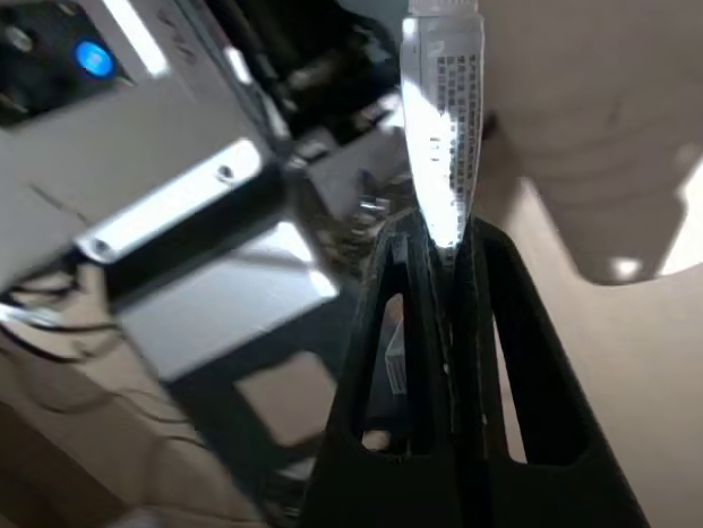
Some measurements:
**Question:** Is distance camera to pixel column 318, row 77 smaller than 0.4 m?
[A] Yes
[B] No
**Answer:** B

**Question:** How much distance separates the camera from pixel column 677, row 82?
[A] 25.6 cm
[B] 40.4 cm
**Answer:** A

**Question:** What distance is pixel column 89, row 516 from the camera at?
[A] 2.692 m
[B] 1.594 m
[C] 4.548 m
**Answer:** B

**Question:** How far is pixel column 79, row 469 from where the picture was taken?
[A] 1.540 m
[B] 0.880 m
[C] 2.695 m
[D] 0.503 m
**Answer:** A

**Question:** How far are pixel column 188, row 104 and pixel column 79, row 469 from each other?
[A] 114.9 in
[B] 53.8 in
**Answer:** B

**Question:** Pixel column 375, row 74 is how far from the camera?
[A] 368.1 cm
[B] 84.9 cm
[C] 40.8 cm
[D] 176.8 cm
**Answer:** B

